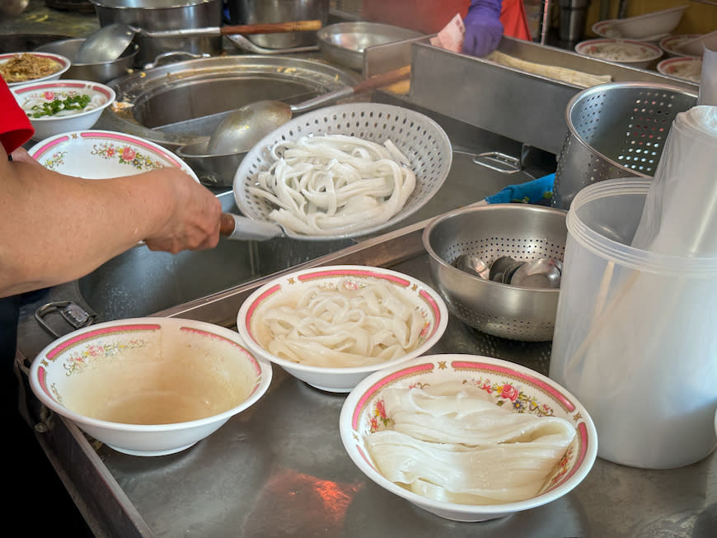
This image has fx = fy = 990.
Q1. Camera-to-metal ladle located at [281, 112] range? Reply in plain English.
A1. The metal ladle located at [281, 112] appears at a camera distance of 1231 mm.

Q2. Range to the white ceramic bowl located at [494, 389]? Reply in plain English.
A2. The z-distance from the camera to the white ceramic bowl located at [494, 389] is 799 mm.

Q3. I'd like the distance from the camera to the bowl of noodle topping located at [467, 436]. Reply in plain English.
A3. The distance between the lens and the bowl of noodle topping located at [467, 436] is 766 mm.

